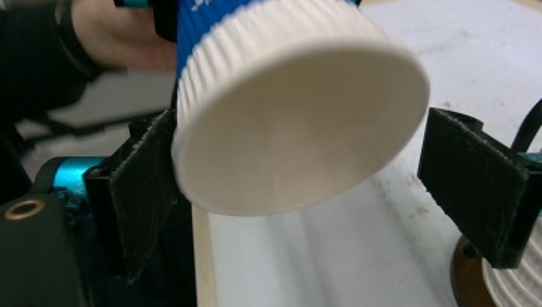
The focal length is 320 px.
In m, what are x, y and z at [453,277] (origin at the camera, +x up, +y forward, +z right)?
(-0.078, 0.201, 0.114)

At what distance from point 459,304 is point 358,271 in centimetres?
6.1

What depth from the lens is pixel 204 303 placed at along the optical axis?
0.22 metres

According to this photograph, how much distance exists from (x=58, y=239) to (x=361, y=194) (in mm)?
237

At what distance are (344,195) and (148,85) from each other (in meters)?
1.68

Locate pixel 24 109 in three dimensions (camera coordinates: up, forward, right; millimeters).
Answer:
(44, 323, -246)

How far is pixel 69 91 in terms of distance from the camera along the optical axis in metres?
0.30

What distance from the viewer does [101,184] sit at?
68 mm

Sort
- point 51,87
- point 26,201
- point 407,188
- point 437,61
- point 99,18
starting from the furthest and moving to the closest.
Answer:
1. point 437,61
2. point 51,87
3. point 407,188
4. point 99,18
5. point 26,201

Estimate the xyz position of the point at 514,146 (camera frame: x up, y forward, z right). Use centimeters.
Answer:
(0.3, 14.7, 11.2)

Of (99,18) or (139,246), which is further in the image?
(99,18)

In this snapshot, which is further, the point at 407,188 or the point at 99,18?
the point at 407,188

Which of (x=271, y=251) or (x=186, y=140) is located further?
(x=271, y=251)

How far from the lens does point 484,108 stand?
0.32 m

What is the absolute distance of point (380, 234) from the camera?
0.24m

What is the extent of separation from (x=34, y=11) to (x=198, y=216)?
0.21m

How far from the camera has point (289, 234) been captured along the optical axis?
249 millimetres

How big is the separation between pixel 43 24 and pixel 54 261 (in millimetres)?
278

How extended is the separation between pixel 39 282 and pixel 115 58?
23.5 centimetres

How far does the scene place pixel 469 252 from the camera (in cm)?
20.4

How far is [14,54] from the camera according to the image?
0.28 meters

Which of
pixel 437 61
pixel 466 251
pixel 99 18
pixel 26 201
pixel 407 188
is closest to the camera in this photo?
pixel 26 201

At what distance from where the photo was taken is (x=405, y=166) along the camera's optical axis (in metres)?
0.28
